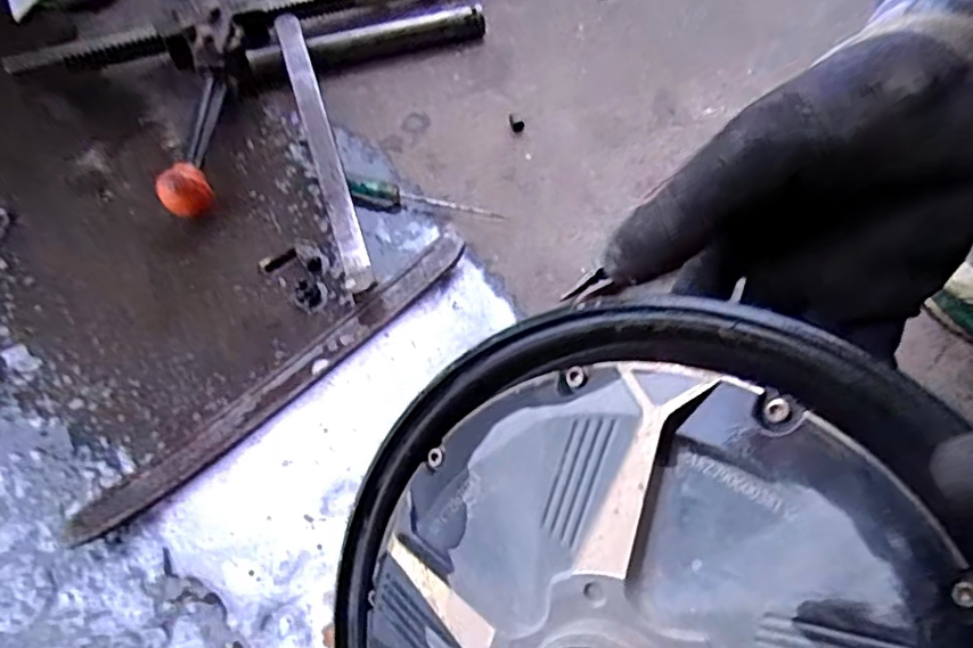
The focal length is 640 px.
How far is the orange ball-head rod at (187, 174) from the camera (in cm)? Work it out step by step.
Opposite edges: (207, 73), (188, 219)
Actual size: about 10.2 cm
Size in pixels = sqrt((207 - 188)^2 + (219 - 73)^2) = 147 px
Distance = focal length * actual size / size in pixels = 640 * 10.2 / 147 = 44.4 cm
